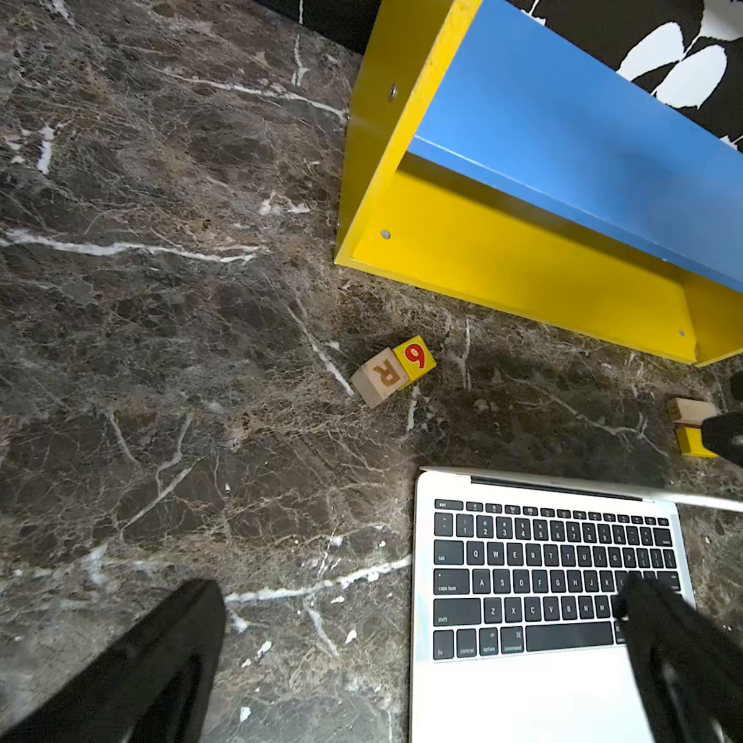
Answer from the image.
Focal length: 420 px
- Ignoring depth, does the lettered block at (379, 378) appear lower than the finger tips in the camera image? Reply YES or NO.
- NO
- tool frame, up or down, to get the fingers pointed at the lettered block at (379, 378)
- down
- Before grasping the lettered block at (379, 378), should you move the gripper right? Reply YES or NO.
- NO
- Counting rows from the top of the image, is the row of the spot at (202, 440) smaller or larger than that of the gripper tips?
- smaller
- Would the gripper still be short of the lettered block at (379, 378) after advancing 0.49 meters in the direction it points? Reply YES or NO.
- NO
